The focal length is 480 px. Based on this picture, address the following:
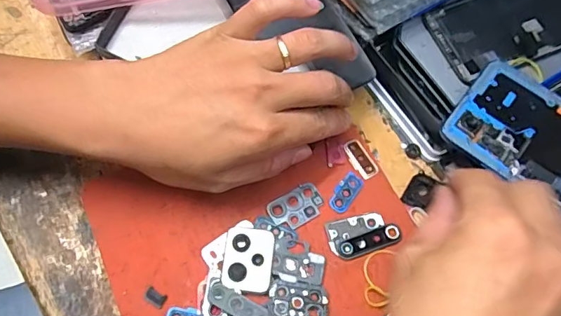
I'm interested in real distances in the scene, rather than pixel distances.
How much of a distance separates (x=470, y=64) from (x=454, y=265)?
0.183 metres

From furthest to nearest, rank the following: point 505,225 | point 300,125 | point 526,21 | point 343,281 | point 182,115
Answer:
point 526,21
point 343,281
point 300,125
point 182,115
point 505,225

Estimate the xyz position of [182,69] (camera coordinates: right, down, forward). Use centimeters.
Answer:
(-5.6, -5.1, 26.9)

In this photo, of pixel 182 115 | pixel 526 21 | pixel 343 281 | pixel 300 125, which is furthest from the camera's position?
pixel 526 21

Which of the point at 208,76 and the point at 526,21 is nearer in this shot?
the point at 208,76

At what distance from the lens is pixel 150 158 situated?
267mm

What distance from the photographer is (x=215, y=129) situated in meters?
0.264

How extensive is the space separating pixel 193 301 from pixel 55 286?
0.297ft

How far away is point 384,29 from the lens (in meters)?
0.353

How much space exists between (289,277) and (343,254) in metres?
0.040

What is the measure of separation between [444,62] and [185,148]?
0.205 metres

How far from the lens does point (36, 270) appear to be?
0.304 metres

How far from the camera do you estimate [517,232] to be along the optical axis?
0.220m

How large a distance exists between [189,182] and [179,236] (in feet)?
0.174

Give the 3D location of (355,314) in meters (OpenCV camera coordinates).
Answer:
(0.046, 0.099, 0.308)

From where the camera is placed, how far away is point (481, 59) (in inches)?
13.97

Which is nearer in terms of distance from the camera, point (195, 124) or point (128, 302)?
point (195, 124)

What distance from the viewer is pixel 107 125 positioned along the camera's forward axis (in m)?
0.257

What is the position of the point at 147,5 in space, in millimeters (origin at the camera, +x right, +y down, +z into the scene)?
(-100, -114, 348)

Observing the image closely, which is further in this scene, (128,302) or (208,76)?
(128,302)

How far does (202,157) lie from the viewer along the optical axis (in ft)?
0.884

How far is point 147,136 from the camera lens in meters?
0.261

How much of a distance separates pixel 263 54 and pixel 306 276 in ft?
0.472
